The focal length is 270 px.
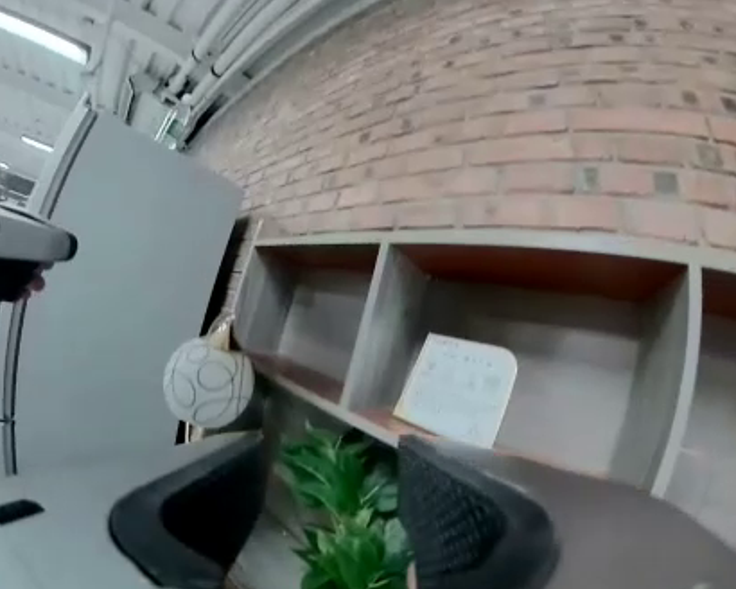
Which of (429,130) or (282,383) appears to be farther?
(429,130)

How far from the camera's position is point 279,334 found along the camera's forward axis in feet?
1.91

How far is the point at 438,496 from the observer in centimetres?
7.2

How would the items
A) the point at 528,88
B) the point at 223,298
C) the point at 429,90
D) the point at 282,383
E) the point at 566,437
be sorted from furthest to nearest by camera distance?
the point at 223,298 → the point at 429,90 → the point at 528,88 → the point at 282,383 → the point at 566,437

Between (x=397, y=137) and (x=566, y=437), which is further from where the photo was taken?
(x=397, y=137)

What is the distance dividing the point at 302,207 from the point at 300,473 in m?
0.63

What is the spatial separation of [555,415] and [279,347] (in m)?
0.53

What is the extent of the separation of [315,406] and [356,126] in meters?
0.70

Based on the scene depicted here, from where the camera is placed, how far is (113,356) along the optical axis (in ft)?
1.72

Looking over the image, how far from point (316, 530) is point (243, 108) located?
2032 mm

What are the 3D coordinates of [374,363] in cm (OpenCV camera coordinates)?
(0.9, 8.6, 33.0)

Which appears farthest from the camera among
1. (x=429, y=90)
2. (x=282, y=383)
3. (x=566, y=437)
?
(x=429, y=90)

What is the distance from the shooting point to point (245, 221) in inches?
35.39

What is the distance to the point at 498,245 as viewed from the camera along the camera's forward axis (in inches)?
10.12

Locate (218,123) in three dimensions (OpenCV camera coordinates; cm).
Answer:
(-115.4, -139.5, 175.4)

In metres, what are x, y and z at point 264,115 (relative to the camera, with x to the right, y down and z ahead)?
(-0.480, -0.884, 1.126)

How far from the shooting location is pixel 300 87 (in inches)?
38.72

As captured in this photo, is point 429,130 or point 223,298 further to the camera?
point 223,298

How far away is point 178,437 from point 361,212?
943 millimetres

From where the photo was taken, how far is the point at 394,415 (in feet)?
1.04

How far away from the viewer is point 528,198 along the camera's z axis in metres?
0.38

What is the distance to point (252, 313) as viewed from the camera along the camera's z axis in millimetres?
519

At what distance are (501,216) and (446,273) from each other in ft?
0.45
